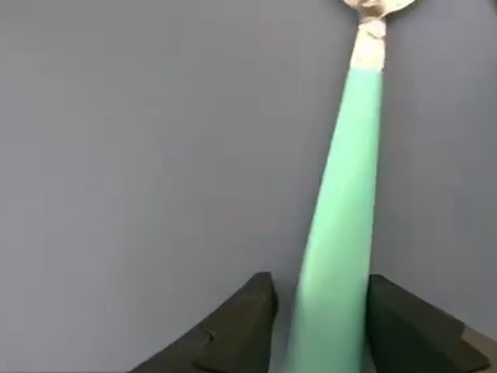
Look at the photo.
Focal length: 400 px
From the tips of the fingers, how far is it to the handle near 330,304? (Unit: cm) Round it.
2cm
